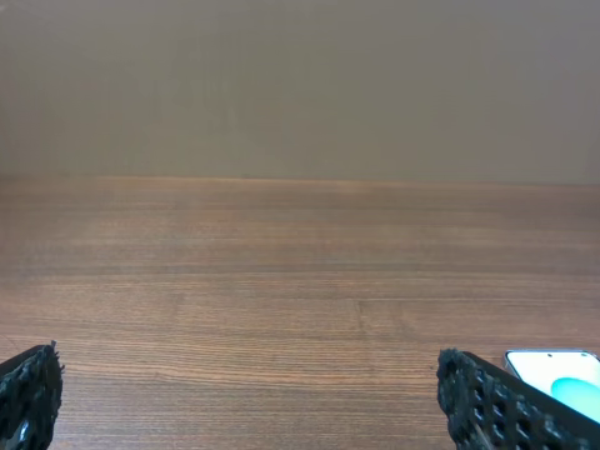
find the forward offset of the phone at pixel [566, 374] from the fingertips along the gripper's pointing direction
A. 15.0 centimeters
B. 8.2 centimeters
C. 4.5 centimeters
A.
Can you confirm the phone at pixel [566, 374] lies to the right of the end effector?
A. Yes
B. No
A.
